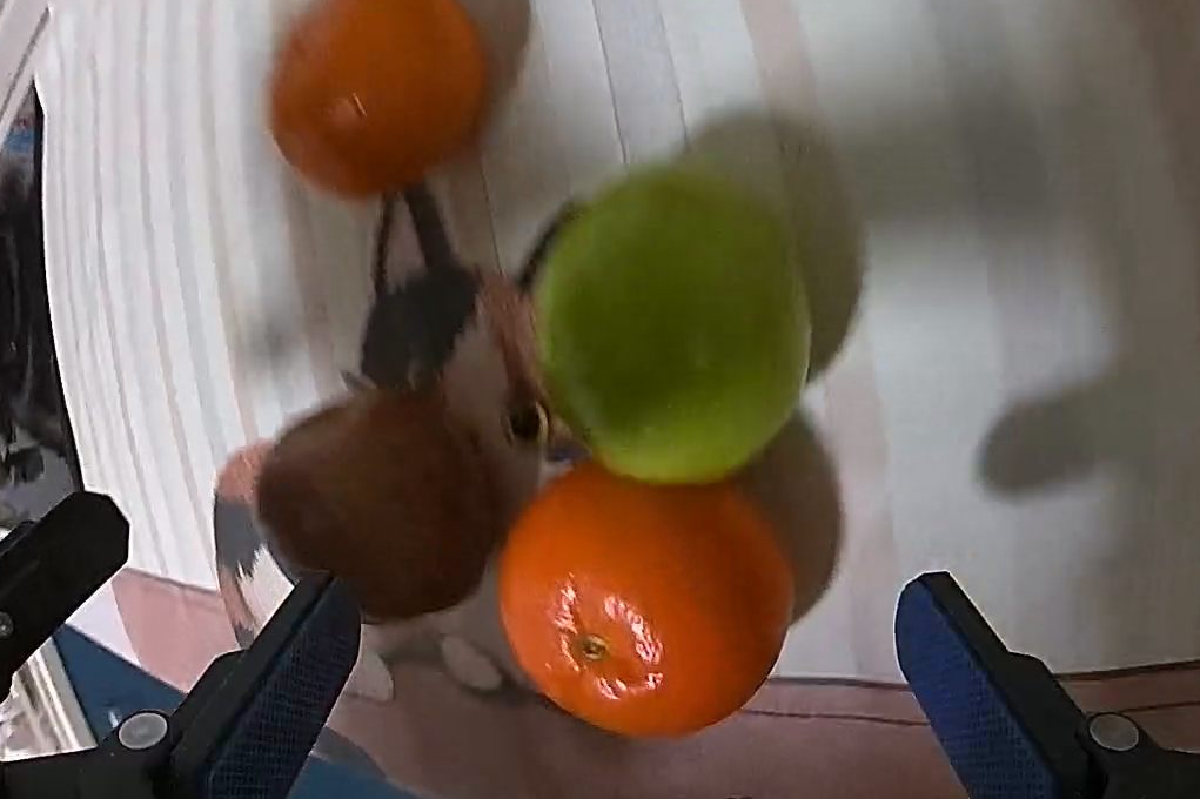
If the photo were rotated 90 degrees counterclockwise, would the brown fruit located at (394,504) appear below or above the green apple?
Below.
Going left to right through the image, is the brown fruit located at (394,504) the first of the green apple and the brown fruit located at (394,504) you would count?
Yes.
